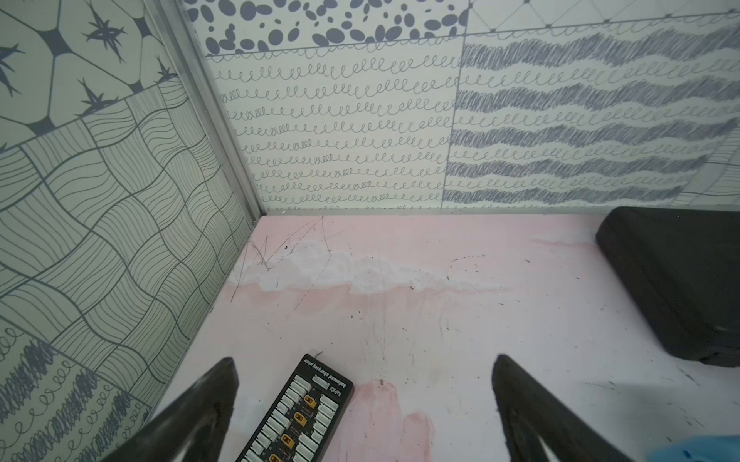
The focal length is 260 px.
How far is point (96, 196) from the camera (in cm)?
27.4
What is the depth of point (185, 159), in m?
0.395
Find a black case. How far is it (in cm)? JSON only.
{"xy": [671, 252], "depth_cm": 30.7}
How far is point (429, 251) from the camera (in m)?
0.428
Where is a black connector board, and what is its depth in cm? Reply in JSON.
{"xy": [296, 427], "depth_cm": 25.5}
